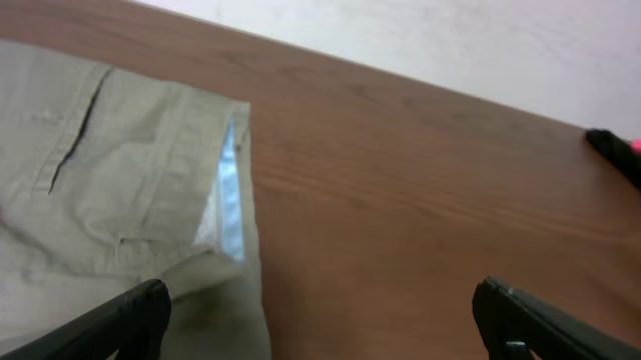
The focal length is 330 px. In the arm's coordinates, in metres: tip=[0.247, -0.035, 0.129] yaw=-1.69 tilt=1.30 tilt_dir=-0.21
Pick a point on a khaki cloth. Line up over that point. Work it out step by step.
Khaki cloth: pixel (112, 133)
Spot straight below the gripper: below the image
Error right in the image ≈ -0.140 m
Error up in the image ≈ 0.167 m
Image right, in the arm's axes = (cos(yaw), sin(yaw)) = (cos(-1.69), sin(-1.69)) = (-0.119, -0.993)
Image up, in the arm's axes = (-sin(yaw), cos(yaw)) = (0.993, -0.119)
Move = error right * image right + error up * image up = -0.140 * (-0.119, -0.993) + 0.167 * (0.993, -0.119) = (0.182, 0.119) m
Target = tip + move = (0.247, -0.035) + (0.182, 0.119) = (0.429, 0.084) m
Length of the move = sqrt(0.182^2 + 0.119^2) = 0.217 m
Lined up before moving (within 0.02 m)? 0.217 >= 0.02, so no
